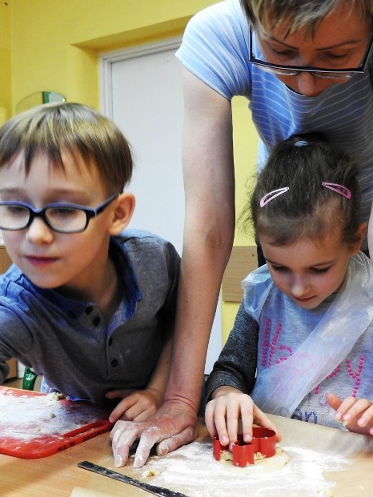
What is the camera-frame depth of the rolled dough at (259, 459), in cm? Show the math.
Edges: (218, 462), (290, 459)
Actual size parallel to the image plane: about 9.8 cm
Size in pixels = sqrt((290 - 218)^2 + (462 - 459)^2) = 72 px
Focal length: about 580 px
Distance = focal length * actual size / size in pixels = 580 * 9.8 / 72 = 78.9 cm
